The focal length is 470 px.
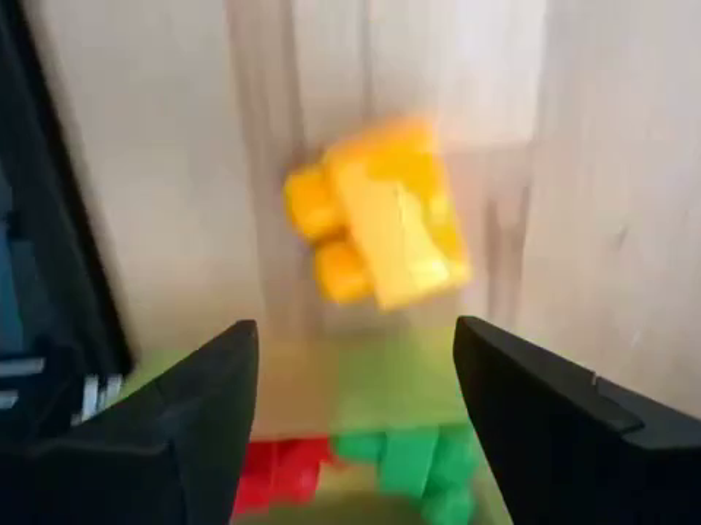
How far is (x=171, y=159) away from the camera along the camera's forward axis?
0.616ft

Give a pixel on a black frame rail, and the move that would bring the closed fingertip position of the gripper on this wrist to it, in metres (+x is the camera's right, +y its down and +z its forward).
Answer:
(51, 219), offset (-0.127, -0.037, 0.079)

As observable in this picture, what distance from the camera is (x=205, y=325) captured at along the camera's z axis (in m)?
0.22

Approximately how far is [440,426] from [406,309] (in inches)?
2.58

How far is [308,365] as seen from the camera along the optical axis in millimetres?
211

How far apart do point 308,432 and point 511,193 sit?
12.9 centimetres

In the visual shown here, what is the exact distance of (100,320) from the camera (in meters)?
0.21

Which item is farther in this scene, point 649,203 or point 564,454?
point 649,203

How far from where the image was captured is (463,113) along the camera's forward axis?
19.2 centimetres

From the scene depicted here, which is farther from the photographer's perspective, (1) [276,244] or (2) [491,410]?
(1) [276,244]

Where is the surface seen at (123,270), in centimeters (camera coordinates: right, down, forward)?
(-10.3, 0.4, 20.8)

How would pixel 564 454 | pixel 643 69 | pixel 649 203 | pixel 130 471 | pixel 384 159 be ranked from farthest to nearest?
pixel 649 203 → pixel 643 69 → pixel 384 159 → pixel 564 454 → pixel 130 471

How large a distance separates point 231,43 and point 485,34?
0.09 metres

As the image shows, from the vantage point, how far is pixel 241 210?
0.20 metres

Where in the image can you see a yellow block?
[383, 212]

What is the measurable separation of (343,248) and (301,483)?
108mm

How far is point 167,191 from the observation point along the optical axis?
19.3cm

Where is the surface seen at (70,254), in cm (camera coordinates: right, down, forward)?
(-12.2, -0.3, 19.7)

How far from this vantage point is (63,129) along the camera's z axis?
0.588 ft
